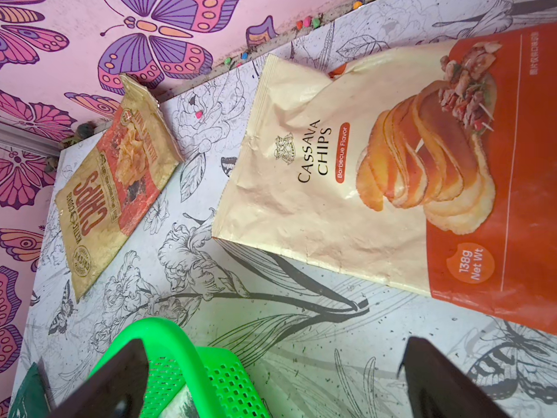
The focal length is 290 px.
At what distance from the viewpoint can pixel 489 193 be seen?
0.196 m

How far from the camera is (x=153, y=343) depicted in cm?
23.5

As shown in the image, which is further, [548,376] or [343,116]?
[343,116]

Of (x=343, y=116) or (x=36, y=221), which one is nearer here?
(x=343, y=116)

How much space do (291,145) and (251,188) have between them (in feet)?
0.188

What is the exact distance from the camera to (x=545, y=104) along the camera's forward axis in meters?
0.183

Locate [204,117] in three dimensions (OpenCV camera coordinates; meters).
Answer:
(-0.102, -0.119, 0.397)

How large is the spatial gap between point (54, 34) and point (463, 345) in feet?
1.818

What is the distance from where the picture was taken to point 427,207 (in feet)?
0.721

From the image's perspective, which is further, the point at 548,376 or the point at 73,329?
the point at 73,329

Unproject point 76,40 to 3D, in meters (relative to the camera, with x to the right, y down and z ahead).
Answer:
(-0.277, -0.216, 0.386)

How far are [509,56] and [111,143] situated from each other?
1.738ft

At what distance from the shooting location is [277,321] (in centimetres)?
28.6

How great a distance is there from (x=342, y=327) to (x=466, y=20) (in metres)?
0.263

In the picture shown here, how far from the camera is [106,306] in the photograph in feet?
1.442

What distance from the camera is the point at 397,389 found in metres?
0.225

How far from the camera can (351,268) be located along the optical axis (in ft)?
0.756

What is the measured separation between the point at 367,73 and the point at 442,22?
0.245 ft

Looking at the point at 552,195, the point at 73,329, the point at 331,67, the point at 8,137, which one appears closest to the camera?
the point at 552,195

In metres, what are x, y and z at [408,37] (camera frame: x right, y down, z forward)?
(0.121, -0.149, 0.264)

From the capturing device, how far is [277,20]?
35.3cm

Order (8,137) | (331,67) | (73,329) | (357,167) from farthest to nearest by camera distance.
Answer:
(8,137) > (73,329) > (331,67) > (357,167)

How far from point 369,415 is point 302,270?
0.115m
